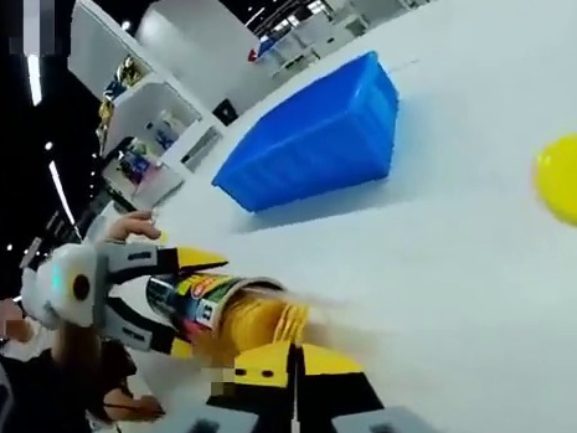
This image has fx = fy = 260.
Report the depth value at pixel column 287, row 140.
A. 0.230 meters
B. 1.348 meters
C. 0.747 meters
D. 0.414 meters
A. 0.230 meters
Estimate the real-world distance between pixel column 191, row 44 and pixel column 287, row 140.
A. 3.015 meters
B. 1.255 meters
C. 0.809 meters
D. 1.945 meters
A. 3.015 meters
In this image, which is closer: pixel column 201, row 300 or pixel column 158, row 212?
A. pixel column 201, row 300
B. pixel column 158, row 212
A. pixel column 201, row 300
